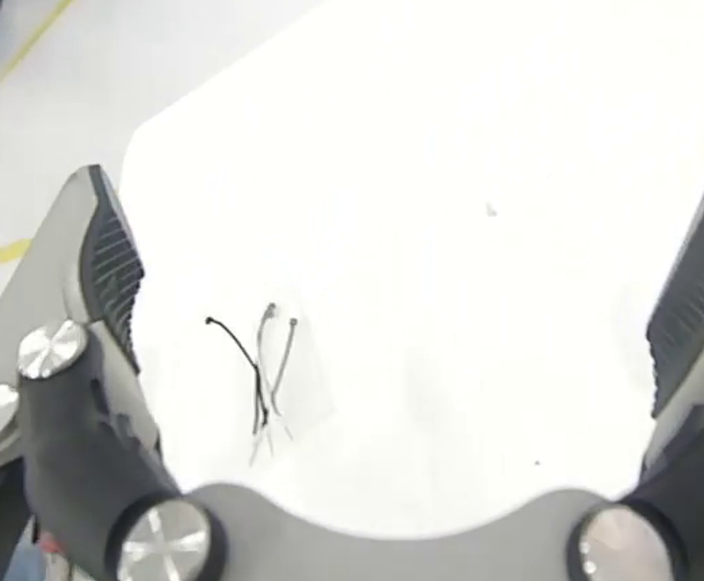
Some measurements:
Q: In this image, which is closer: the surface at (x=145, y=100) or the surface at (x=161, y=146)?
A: The surface at (x=161, y=146)
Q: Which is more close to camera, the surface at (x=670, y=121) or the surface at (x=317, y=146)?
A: The surface at (x=670, y=121)
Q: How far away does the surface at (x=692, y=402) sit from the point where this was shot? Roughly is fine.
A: 75 mm
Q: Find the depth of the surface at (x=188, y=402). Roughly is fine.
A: 545 mm
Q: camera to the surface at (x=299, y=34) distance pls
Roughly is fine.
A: 442 mm
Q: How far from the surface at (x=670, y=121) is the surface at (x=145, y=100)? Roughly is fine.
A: 2531 mm
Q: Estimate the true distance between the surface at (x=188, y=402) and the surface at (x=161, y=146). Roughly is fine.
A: 258 mm
